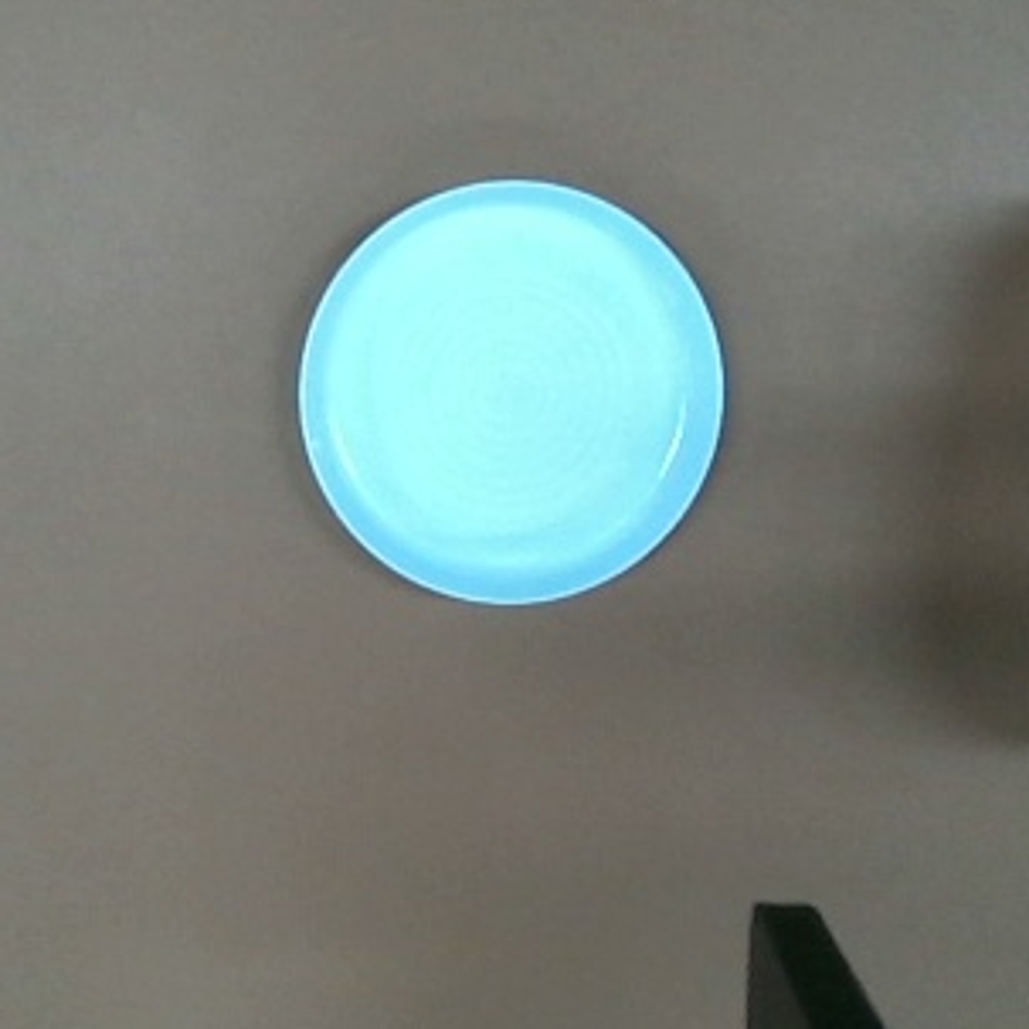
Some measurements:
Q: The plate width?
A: around 188 millimetres
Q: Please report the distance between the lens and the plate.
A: around 591 millimetres
